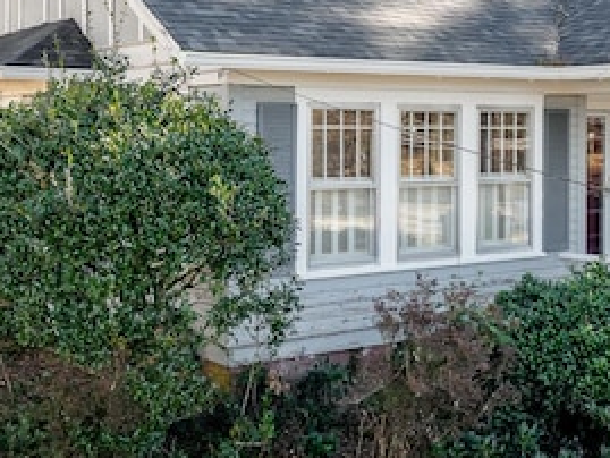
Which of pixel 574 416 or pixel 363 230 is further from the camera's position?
pixel 363 230

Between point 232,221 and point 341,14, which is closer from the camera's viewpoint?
point 232,221

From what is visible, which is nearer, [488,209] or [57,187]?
[57,187]

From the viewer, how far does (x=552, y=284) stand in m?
7.68

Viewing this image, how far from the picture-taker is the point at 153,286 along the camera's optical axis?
6.57 meters

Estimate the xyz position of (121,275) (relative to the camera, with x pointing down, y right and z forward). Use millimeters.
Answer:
(286, -1160, 6376)

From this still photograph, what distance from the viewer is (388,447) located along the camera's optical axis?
22.6 feet

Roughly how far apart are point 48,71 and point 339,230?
11.0 feet

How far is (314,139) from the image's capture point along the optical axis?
30.9ft

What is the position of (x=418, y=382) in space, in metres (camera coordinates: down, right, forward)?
(1.01, 0.76, 6.57)

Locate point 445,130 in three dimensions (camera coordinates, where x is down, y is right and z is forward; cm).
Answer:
(-105, 149, 1021)

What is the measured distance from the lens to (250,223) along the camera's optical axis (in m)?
6.70

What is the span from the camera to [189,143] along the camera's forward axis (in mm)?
6622

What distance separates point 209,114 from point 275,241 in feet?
3.37

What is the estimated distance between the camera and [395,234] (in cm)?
995

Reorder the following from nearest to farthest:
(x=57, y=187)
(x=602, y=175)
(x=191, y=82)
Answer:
(x=57, y=187)
(x=191, y=82)
(x=602, y=175)

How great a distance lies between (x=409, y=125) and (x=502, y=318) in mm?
3398

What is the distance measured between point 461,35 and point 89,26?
4.14 m

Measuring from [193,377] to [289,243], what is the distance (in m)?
2.21

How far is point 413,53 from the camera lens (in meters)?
9.52

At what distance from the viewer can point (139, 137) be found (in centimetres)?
655

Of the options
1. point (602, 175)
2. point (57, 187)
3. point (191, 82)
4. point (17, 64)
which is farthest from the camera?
point (602, 175)

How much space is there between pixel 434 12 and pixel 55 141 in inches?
211
